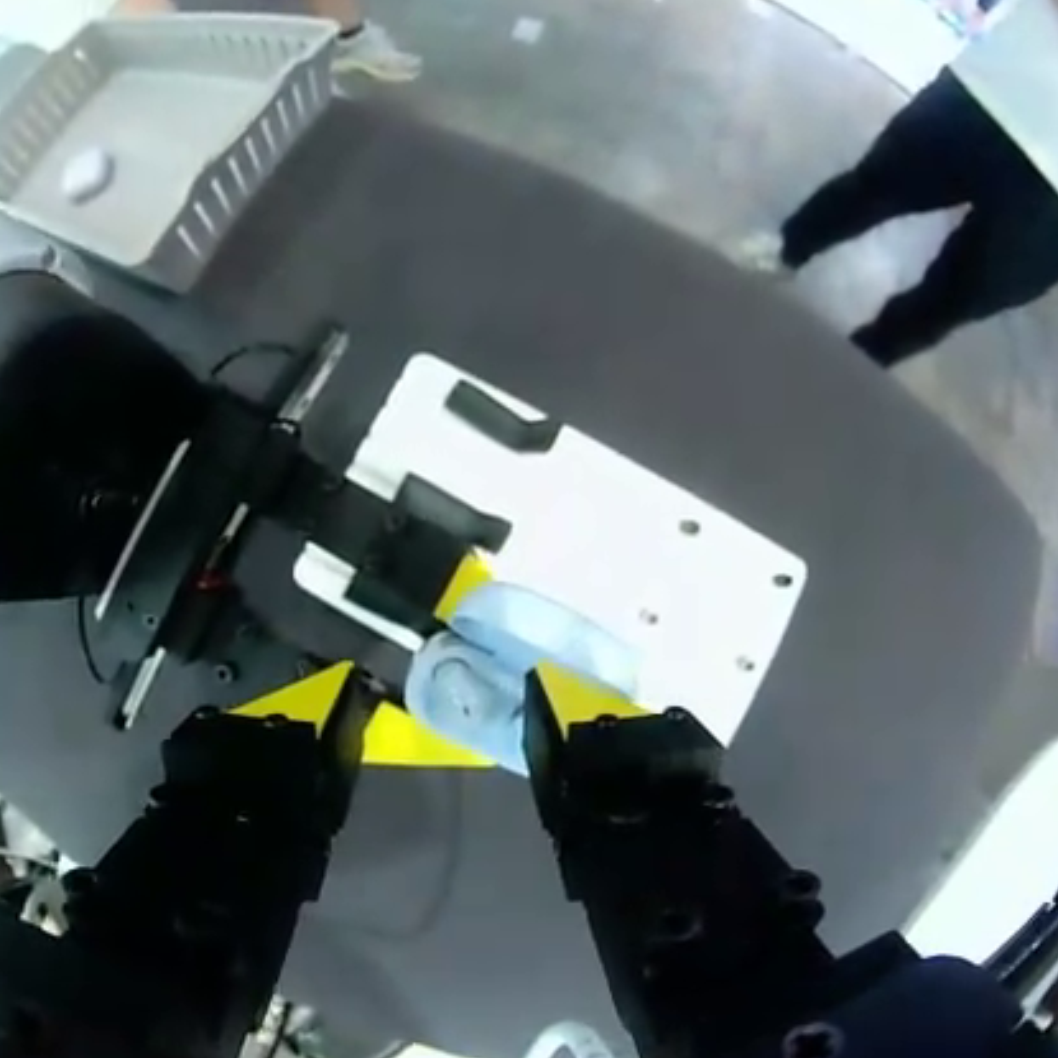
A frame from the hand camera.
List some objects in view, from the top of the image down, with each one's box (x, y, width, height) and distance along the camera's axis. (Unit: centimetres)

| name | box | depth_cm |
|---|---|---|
| white oval object | [61, 148, 54, 56] | 33.1 |
| white plastic board | [293, 354, 515, 390] | 30.2 |

